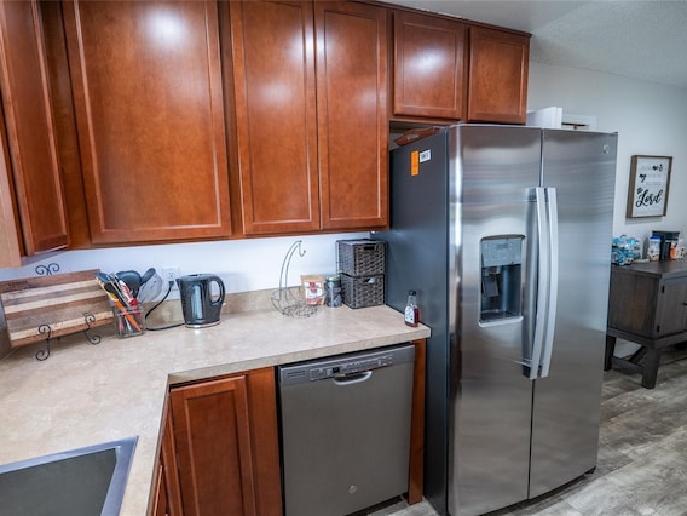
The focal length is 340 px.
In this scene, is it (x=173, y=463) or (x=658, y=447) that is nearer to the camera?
(x=173, y=463)

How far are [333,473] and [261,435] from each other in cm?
38

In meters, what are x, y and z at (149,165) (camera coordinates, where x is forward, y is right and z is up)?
(1.34, -0.79, 0.37)

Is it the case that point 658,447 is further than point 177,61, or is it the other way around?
point 658,447

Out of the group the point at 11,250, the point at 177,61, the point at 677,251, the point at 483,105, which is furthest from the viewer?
the point at 677,251

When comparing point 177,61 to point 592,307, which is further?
point 592,307

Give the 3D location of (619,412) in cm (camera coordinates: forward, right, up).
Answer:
(246, 192, -108)

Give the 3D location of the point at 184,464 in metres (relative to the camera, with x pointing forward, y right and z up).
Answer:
(1.21, -0.58, -0.75)

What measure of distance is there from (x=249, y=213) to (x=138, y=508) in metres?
1.10

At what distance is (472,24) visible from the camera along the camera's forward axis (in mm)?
1783

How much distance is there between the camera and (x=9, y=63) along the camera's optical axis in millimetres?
859

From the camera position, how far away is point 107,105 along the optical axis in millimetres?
1257

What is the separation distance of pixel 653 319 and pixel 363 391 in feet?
8.36

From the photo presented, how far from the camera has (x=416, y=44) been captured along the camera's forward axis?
5.54 ft

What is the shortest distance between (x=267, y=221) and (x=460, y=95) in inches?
47.3

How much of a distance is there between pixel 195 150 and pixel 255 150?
0.25 m

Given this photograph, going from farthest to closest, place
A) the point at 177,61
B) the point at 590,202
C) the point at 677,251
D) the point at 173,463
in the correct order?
the point at 677,251
the point at 590,202
the point at 177,61
the point at 173,463

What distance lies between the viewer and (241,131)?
143 centimetres

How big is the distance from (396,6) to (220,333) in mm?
1743

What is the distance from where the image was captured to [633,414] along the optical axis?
7.95 feet

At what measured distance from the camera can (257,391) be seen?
1305 millimetres

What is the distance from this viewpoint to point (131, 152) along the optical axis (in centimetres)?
131

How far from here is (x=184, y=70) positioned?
52.5 inches
